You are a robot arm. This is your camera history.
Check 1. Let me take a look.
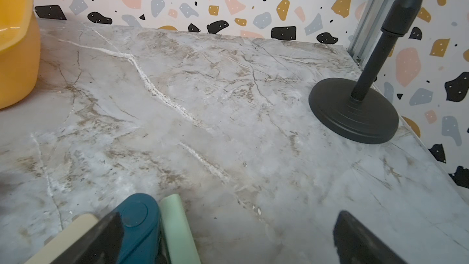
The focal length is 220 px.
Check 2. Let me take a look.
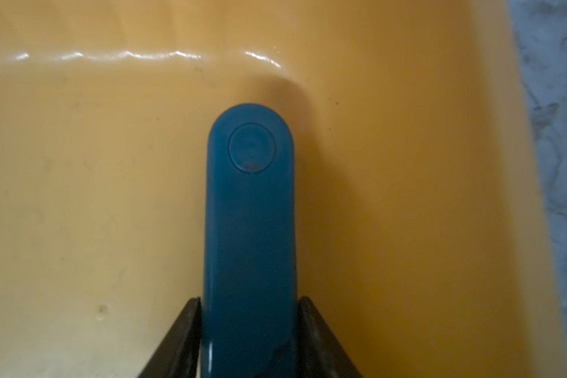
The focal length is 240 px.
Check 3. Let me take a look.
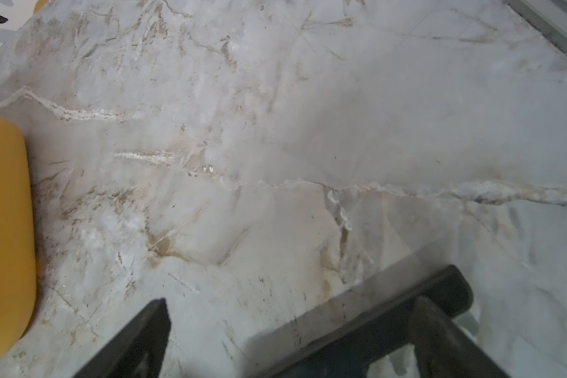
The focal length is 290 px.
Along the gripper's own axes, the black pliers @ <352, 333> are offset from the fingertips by 29 millimeters right, 44 millimeters down and 23 millimeters forward.
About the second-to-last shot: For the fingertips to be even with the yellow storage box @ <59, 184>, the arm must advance 26 millimeters.
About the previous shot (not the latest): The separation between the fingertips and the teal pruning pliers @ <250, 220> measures 40 millimeters.
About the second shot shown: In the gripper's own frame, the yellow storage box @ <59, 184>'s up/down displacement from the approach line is 39 millimeters up.
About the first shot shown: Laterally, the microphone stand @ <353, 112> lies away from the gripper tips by 158 millimeters right.
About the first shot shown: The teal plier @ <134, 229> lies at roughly 139 millimeters from the camera.
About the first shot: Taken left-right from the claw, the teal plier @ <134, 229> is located 61 millimeters left.
